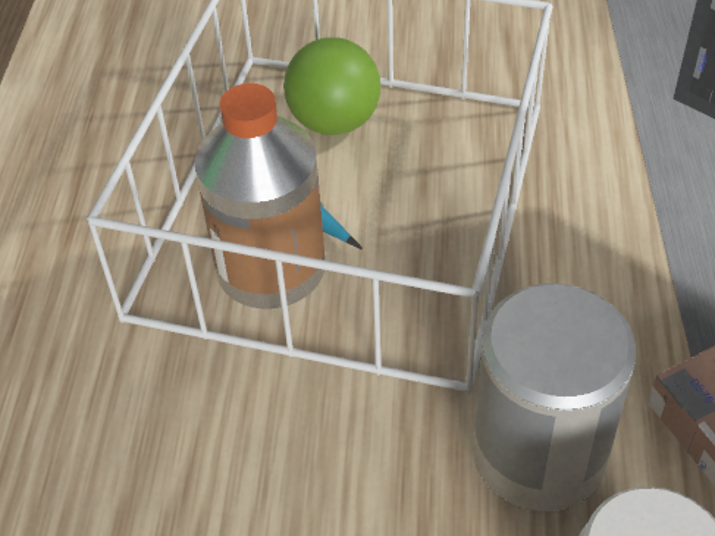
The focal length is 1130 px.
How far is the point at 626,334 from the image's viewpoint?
1.786ft

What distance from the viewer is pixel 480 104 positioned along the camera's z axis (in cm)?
80.8

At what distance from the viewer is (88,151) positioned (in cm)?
79.0

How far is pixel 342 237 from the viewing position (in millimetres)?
719

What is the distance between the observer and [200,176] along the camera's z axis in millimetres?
636

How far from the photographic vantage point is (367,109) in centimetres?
76.1

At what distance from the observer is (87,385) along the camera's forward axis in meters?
0.669
